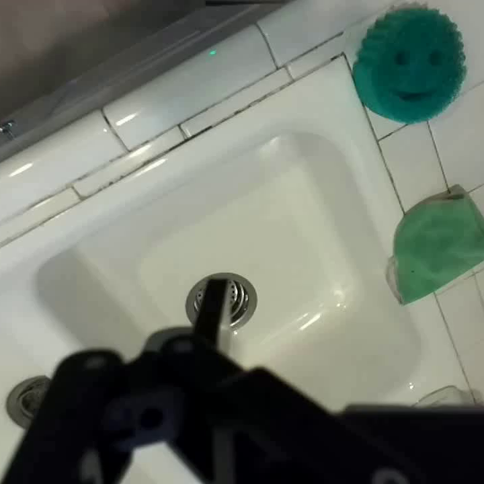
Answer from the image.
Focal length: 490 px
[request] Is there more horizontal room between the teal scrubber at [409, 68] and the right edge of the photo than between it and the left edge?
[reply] no
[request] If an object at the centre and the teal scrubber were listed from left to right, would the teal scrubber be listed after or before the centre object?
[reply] after
